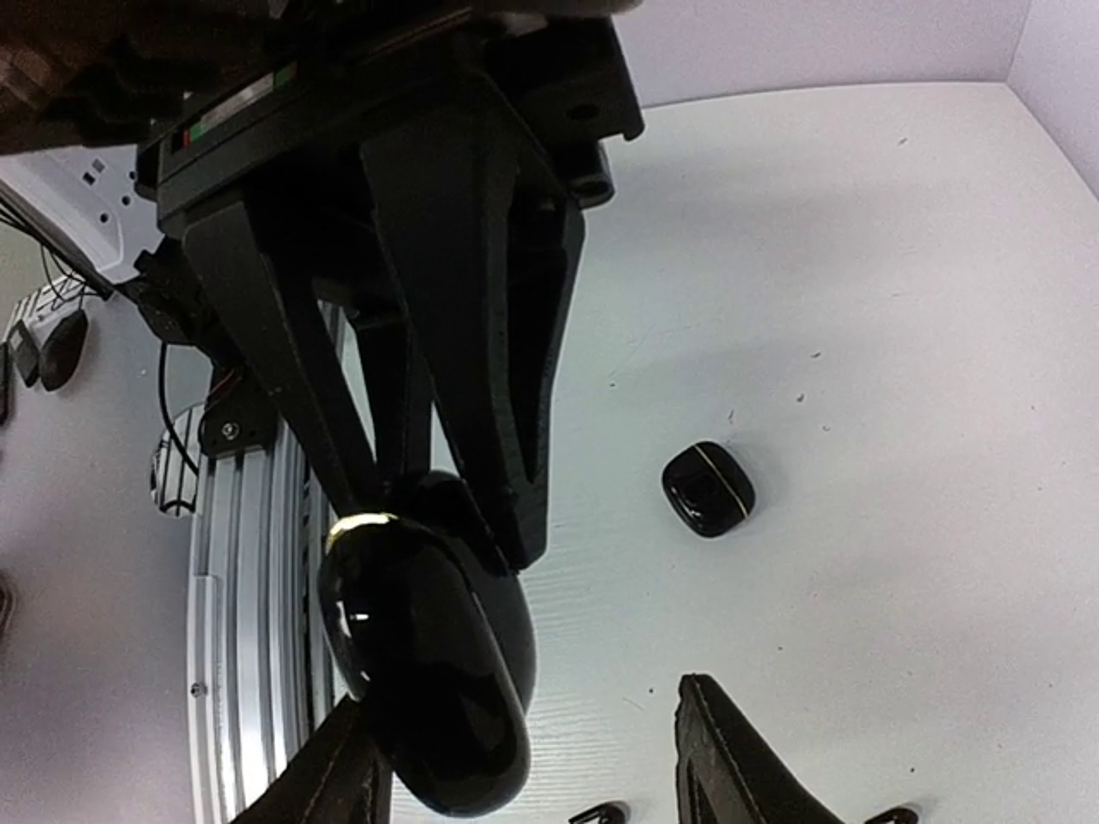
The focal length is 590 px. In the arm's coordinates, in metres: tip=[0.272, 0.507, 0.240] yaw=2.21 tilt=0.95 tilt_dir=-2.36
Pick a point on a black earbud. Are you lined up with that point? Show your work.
Black earbud: at (421, 596)
Where the gripper would land if lowered straight down: (533, 714)
Offset right in the picture ~ -0.010 m
Offset up in the picture ~ 0.017 m
Picture right, in the arm's axes = (cos(yaw), sin(yaw)) = (cos(2.21), sin(2.21)) = (-0.597, 0.803)
Picture up, in the arm's axes = (-sin(yaw), cos(yaw)) = (-0.803, -0.597)
Move = offset right * picture right + offset up * picture up = -0.010 * (-0.597, 0.803) + 0.017 * (-0.803, -0.597) = (-0.008, -0.018) m
Target = tip + move = (0.272, 0.507) + (-0.008, -0.018) = (0.264, 0.489) m
Length of the move = sqrt((-0.008)**2 + (-0.018)**2) = 0.01970 m
Lined up (within 0.02 m)? 0.01970 < 0.02, so yes
